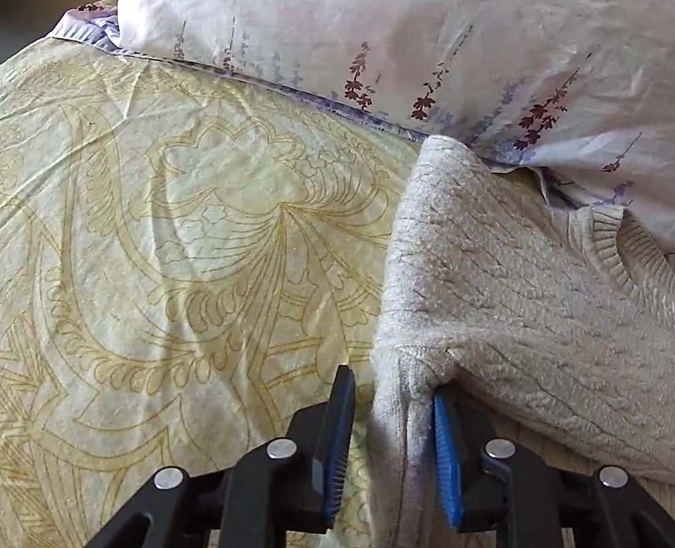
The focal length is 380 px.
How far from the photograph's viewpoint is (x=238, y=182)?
0.544 ft

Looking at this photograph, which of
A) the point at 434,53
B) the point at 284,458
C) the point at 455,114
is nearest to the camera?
the point at 284,458

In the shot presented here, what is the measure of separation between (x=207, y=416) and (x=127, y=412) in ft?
0.09

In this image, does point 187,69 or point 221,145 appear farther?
point 187,69

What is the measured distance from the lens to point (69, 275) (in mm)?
118

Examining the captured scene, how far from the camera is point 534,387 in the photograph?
114mm

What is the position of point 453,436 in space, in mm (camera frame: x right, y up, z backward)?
(27, -40, -82)

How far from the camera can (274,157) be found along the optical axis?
0.593 feet

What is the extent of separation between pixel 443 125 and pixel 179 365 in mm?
183

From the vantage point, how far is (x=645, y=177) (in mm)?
172

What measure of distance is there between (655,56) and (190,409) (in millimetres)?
254

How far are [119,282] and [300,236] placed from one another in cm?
7.6

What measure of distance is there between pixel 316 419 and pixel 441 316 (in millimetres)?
62

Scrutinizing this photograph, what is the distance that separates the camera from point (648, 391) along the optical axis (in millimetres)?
132

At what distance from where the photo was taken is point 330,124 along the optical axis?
0.21 m

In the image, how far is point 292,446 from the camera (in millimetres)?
77

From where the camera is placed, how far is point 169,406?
0.10m

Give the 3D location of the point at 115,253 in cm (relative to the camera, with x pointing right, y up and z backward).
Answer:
(-8.8, 0.8, -12.9)

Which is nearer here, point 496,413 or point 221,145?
point 496,413

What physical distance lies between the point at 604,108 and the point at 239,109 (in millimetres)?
204

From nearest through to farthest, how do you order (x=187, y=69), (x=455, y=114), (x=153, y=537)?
1. (x=153, y=537)
2. (x=455, y=114)
3. (x=187, y=69)

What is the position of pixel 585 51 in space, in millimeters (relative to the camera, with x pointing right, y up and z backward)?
(115, 111, -129)

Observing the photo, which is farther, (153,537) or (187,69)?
(187,69)
